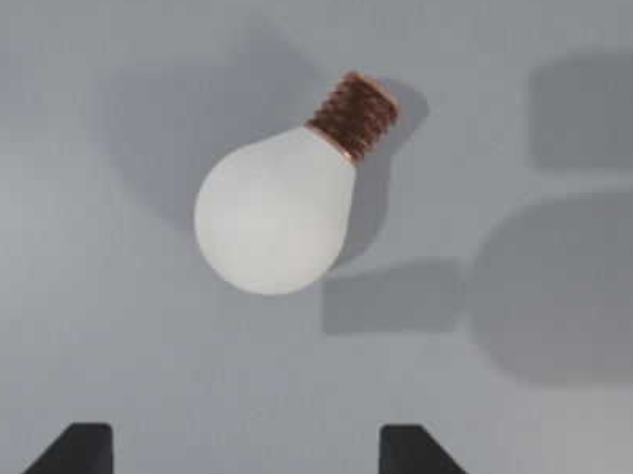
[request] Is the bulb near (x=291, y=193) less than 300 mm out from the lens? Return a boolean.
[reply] True
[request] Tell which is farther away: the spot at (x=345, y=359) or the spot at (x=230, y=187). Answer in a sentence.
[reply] Between the spot at (x=345, y=359) and the spot at (x=230, y=187), the object deeper in the scene is the spot at (x=345, y=359).
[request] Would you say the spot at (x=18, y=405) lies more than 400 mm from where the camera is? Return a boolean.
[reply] False
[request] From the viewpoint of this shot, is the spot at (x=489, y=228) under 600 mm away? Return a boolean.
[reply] True
